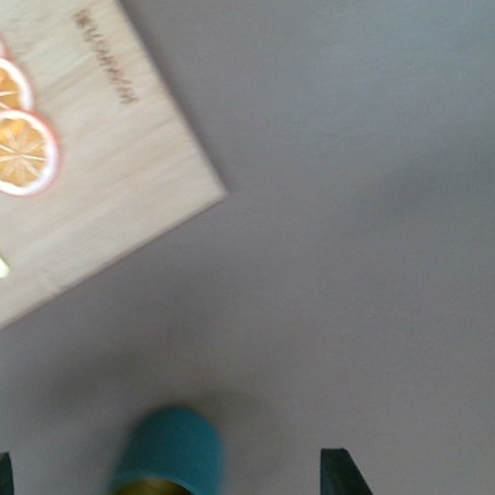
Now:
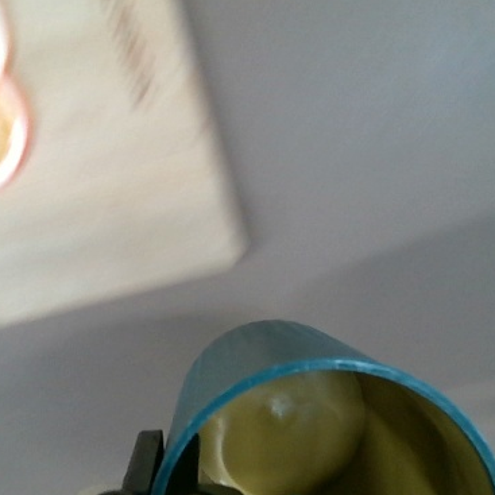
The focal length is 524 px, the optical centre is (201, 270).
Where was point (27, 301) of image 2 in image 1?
[82, 265]
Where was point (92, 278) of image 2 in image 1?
[123, 236]
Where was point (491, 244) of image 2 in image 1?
[397, 141]
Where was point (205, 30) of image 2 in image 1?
[159, 46]
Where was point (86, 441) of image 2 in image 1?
[147, 363]
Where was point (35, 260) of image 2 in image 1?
[81, 234]
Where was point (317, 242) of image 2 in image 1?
[274, 171]
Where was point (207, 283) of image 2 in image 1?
[204, 222]
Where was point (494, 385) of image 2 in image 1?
[430, 242]
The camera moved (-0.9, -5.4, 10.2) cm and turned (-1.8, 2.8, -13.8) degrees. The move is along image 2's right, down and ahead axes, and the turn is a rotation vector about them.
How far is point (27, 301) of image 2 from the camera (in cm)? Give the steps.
Same point in image 1: (82, 265)
Lens distortion: small
Corrected for the turn = (82, 265) rotated by (1.8, -2.8, 13.8) degrees = (61, 217)
Disparity in y = 217 - 301 = -84 px
Pixels from centre = 217 - 270 = -53 px
Depth = (focal length · move down - pixels from centre · move ahead) / disparity = (524 · (-5.4) - (-53) · 10.2) / (-84) = (-2829.6 - (-540.6)) / (-84) = -2289 / (-84) = 27.2 cm
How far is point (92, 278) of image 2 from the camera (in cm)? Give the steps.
Same point in image 1: (123, 236)
Lens distortion: small
Corrected for the turn = (123, 236) rotated by (1.8, -2.8, 13.8) degrees = (109, 198)
Disparity in y = 198 - 278 = -80 px
Pixels from centre = 198 - 270 = -72 px
Depth = (focal length · move down - pixels from centre · move ahead) / disparity = (524 · (-5.4) - (-72) · 10.2) / (-80) = (-2829.6 - (-734.4)) / (-80) = -2095.2 / (-80) = 26.2 cm
